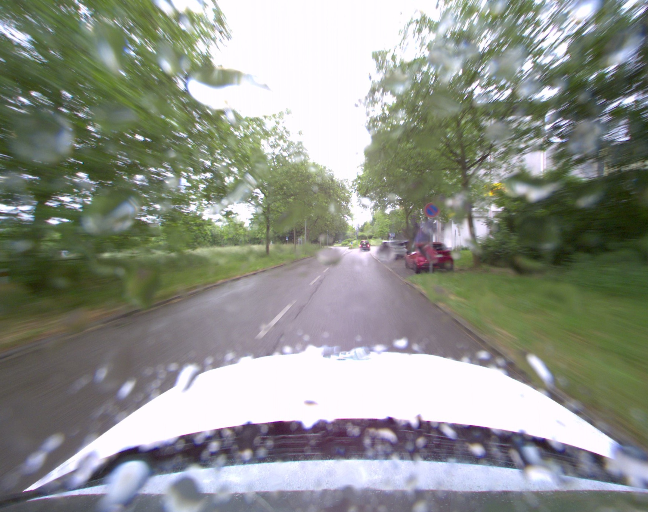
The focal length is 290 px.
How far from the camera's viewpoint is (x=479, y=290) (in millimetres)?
7234

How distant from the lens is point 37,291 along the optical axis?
26.0 ft

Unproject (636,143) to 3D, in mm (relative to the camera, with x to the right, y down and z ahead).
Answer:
(8695, -3078, 7411)

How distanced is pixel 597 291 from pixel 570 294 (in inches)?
52.0

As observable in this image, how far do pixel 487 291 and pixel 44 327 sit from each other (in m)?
9.21

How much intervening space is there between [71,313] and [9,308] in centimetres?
130

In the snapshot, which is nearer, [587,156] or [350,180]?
[587,156]

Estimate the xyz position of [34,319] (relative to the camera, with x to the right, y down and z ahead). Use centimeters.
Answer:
(-551, 118, 605)

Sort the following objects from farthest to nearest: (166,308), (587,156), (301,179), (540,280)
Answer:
(301,179) → (587,156) → (540,280) → (166,308)

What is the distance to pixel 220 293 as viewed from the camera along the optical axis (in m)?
9.33

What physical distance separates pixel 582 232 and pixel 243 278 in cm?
1437

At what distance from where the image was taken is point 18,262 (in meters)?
7.48

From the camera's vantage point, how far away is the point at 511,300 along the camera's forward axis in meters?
5.83

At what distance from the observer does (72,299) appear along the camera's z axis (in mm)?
7470

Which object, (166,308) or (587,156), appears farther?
(587,156)

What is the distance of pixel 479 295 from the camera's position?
6579 millimetres

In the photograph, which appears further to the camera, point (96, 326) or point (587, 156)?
point (587, 156)

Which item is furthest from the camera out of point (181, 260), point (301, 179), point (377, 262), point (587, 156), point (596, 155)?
point (301, 179)

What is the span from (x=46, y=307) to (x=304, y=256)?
2421 centimetres

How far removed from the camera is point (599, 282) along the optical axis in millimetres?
6862

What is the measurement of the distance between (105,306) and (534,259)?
17.2m

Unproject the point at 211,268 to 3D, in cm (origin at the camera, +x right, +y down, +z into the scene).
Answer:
(-557, 57, 1502)

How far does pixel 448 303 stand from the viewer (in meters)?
6.21
